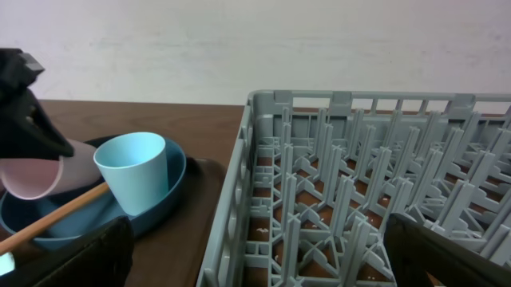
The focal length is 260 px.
<question>To get farther from the light blue cup @ (130, 158), which way should the gripper slide sideways in the camera's view, right or left?
A) left B) right</question>
<answer>B</answer>
<question>If a robot told to pick up whichever of the pink cup @ (36, 178) or the light blue cup @ (130, 158) is on the right grabbed the wrong one, which did it grab?
A) the light blue cup B) the pink cup</question>
<answer>B</answer>
